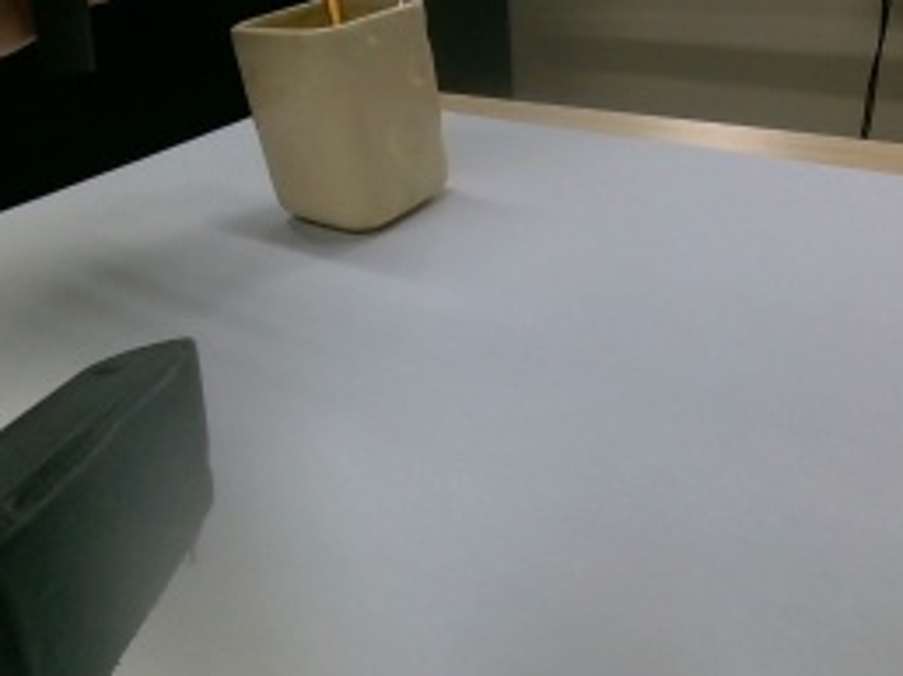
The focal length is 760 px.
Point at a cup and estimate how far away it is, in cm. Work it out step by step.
Location: (344, 110)
Opposite edges: (259, 137), (436, 93)
Span in the image = sqrt((436 - 259)**2 + (137 - 93)**2) = 182 px
True span ~ 9.9 cm
Depth = focal length * true span / span in the image = 760 * 9.9 / 182 = 41.3 cm
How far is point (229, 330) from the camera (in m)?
0.348
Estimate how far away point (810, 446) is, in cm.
23.9
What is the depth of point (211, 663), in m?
0.199
